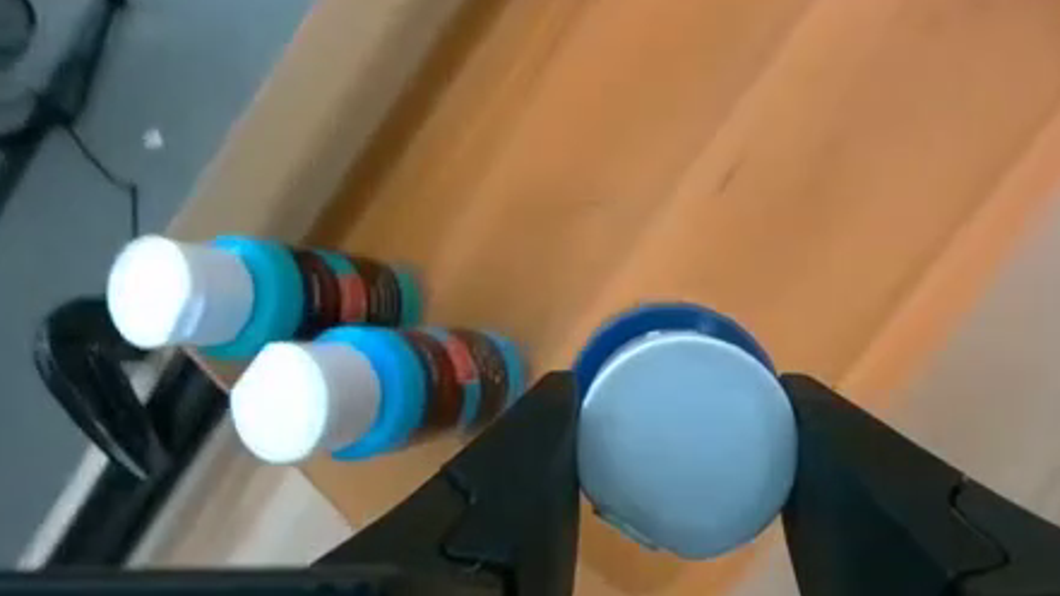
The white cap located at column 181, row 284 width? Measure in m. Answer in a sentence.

The white cap located at column 181, row 284 is roughly 0.023m across.

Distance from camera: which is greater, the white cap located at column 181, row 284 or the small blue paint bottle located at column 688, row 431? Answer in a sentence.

Given the white cap located at column 181, row 284 and the small blue paint bottle located at column 688, row 431, the farther one from the lens is the white cap.

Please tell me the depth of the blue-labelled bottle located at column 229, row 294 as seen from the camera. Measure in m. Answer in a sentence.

Along the camera's viewing axis, the blue-labelled bottle located at column 229, row 294 is 0.192m out.

